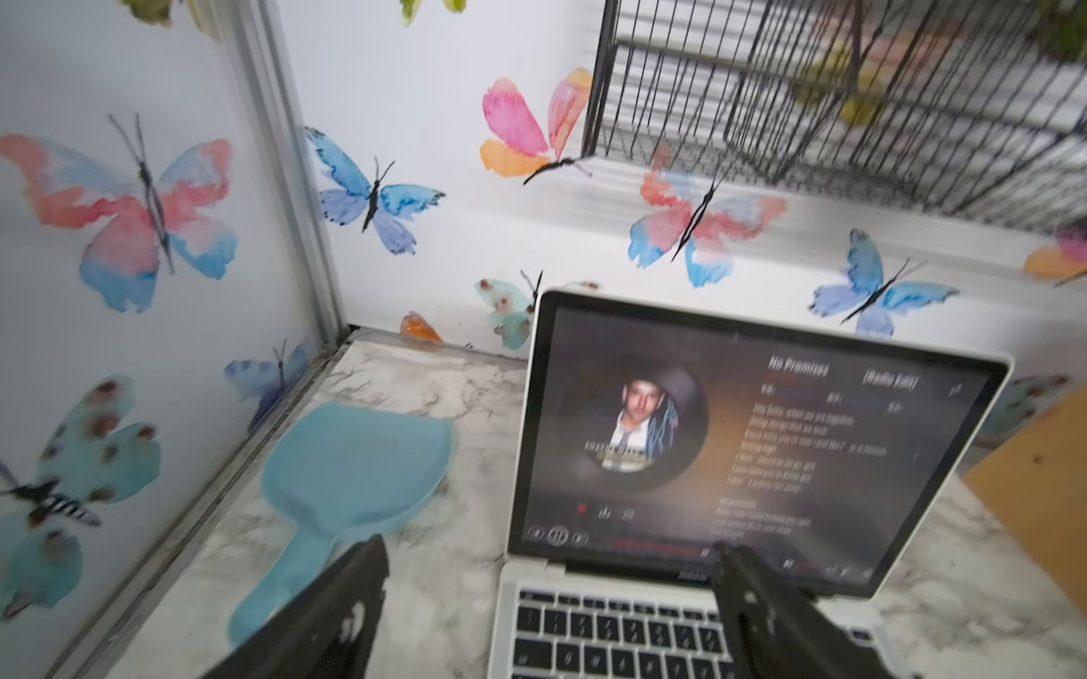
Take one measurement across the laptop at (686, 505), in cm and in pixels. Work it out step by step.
Real span: about 29.4 cm
Edge pixels: (515, 482), (911, 535)
Span in the image = sqrt((911 - 515)^2 + (535 - 482)^2) = 400 px
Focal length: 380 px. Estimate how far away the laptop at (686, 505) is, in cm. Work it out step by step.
Depth = focal length * real span / span in the image = 380 * 29.4 / 400 = 27.9 cm
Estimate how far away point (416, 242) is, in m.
0.44
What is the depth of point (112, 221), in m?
0.28
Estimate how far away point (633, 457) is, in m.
0.27
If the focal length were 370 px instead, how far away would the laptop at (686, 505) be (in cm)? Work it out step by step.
Depth = focal length * real span / span in the image = 370 * 29.4 / 400 = 27.2 cm
